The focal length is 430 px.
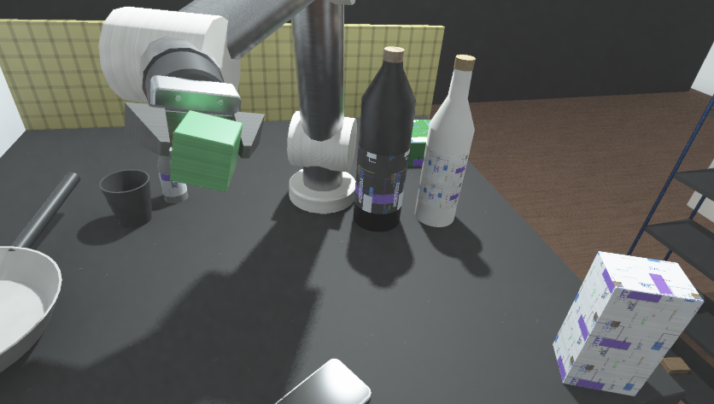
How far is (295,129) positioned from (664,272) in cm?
56.5

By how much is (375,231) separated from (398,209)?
5.7 centimetres

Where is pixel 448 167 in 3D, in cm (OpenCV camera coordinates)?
(15.7, -5.8, 72.4)

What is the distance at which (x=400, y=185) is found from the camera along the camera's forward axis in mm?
732

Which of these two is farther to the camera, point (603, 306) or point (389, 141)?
point (389, 141)

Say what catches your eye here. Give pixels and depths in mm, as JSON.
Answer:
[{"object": "bottle", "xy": [383, 145], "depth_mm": 675}, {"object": "cube", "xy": [205, 151], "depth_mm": 315}, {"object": "box", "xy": [623, 322], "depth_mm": 465}]

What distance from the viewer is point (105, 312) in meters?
0.58

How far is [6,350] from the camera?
47.6cm

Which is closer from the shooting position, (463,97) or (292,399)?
(292,399)

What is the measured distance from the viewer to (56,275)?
0.58 metres

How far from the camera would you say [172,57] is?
1.283ft

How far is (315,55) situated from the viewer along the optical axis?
62.3cm

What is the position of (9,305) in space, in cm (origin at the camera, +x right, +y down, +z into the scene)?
(-47.2, 14.0, 57.9)

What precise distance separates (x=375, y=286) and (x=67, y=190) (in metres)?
0.54

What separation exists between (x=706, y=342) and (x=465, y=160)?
4.205 ft

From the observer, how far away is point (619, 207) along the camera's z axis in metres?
2.50

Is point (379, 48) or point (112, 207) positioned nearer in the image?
point (112, 207)

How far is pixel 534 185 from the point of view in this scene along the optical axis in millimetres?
2657
